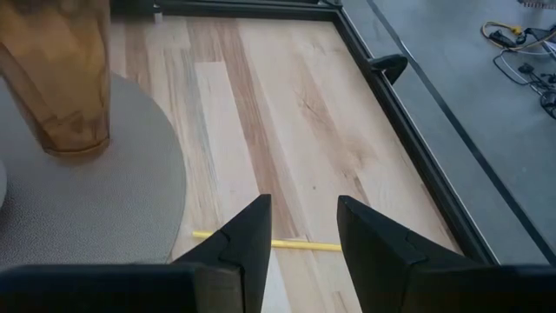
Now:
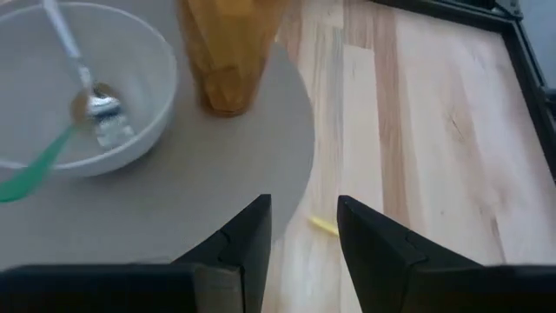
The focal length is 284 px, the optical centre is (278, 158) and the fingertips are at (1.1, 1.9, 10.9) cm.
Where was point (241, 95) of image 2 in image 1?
[89, 134]
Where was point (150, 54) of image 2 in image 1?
out of view
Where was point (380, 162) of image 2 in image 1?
[249, 159]
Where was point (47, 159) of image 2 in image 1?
out of view
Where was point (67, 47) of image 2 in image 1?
out of view
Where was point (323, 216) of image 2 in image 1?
[205, 228]
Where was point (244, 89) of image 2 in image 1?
[91, 129]
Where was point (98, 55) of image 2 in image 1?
out of view
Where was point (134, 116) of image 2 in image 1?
out of view
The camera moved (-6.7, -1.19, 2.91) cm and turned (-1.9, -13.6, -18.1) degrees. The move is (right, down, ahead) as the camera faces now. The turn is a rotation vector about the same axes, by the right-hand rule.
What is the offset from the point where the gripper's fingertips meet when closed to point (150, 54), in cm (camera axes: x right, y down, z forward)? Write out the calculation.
Match in image 1: out of view, so can't triangulate
Estimated depth ≈ 25.9 cm
Right of the camera ≈ -11.8 cm
Down from the camera ≈ -9.6 cm
Offset = (right, down, depth) - fingertips = (-11.8, -9.6, 25.9) - (1.1, 1.9, 10.9) = (-12.9, -11.5, 15.0) cm
Between the fingers? no
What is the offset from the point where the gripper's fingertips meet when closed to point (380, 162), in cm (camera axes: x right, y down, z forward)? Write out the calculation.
Match in image 1: (249, 159)
Lens distortion: small
Corrected for the turn = (249, 159) rotated by (1.9, 13.6, 18.1) degrees = (318, 151)
Shift in x = 318 - 380 = -62 px
Pixels from centre = 318 - 278 = 40 px
Depth = (focal length × move right - pixels from centre × move ahead) / shift = (284 × (-6.7) - 40 × 2.91) / (-62) = (-1902.8 - 116.4) / (-62) = -2019.2 / (-62) = 32.6 cm
Right of the camera = (x - centre x) × depth / focal length = (380 - 278) × 32.6 / 284 = 11.7 cm
Down from the camera = (y - centre y) × depth / focal length = (162 - 158) × 32.6 / 284 = 0.5 cm
Offset = (right, down, depth) - fingertips = (11.7, 0.5, 32.6) - (1.1, 1.9, 10.9) = (10.6, -1.4, 21.7) cm
Between the fingers? no
